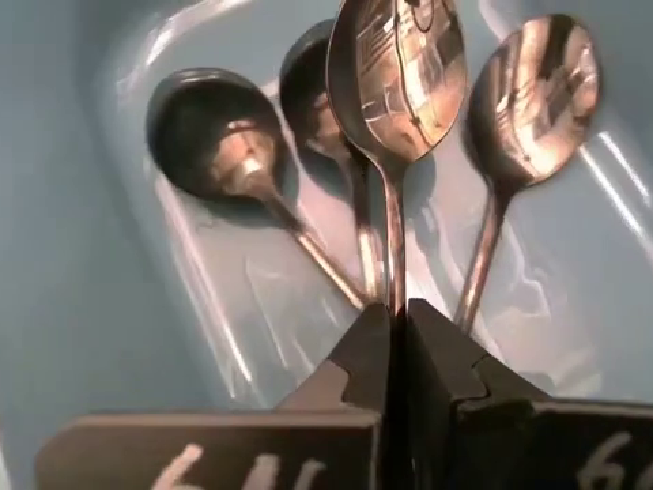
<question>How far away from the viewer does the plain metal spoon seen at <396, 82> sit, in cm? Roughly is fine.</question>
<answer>12</answer>
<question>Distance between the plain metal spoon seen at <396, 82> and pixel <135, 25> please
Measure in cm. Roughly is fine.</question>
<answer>11</answer>
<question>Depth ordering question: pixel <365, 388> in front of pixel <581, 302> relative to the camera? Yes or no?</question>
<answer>Yes</answer>
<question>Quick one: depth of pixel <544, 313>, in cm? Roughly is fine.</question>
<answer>15</answer>
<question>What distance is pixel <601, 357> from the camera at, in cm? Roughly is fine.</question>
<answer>14</answer>
